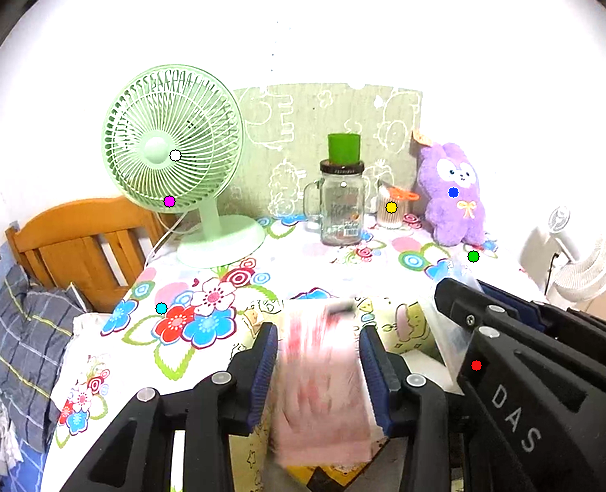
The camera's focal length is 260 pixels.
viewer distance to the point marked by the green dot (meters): 0.394
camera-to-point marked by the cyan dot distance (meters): 0.329
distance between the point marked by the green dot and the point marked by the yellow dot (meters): 0.183
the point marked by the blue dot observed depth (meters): 0.410
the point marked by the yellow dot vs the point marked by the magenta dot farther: point marked by the yellow dot
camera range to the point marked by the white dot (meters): 0.281
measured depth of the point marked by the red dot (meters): 0.056
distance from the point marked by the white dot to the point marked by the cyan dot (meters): 0.214
